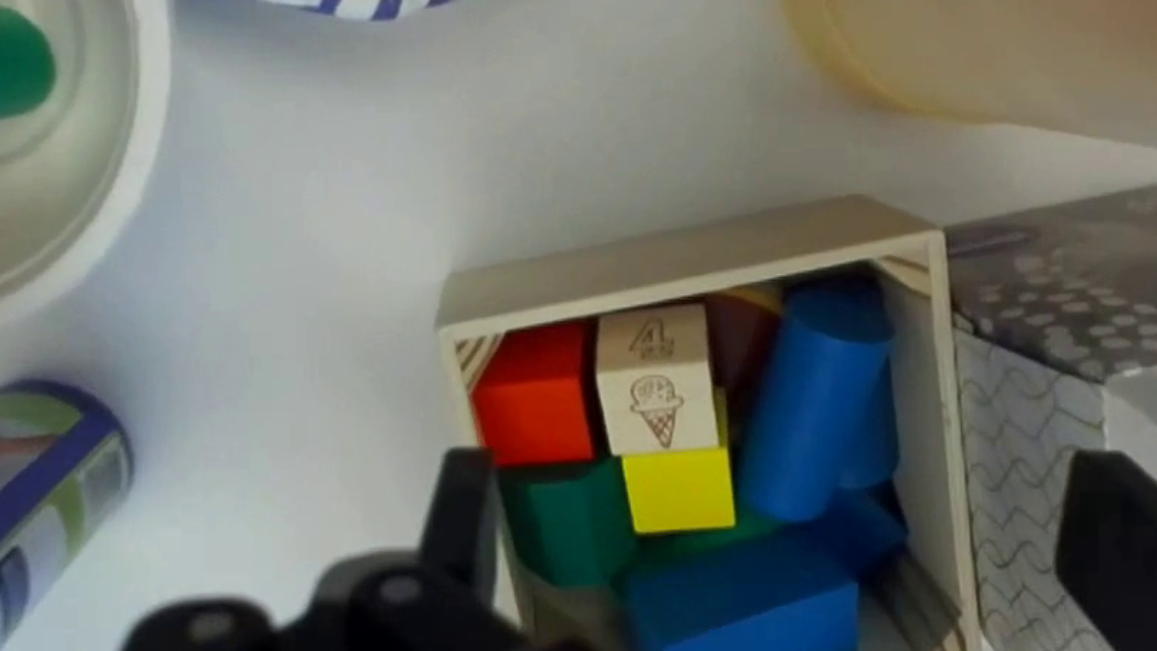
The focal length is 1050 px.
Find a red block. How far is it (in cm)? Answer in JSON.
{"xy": [529, 396], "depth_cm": 28.1}
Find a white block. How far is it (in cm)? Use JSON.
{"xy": [650, 341], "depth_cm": 28.6}
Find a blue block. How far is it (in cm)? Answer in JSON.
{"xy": [739, 611], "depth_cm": 29.4}
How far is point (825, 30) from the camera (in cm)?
27.6
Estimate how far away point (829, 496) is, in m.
0.304
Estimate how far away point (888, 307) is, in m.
0.291
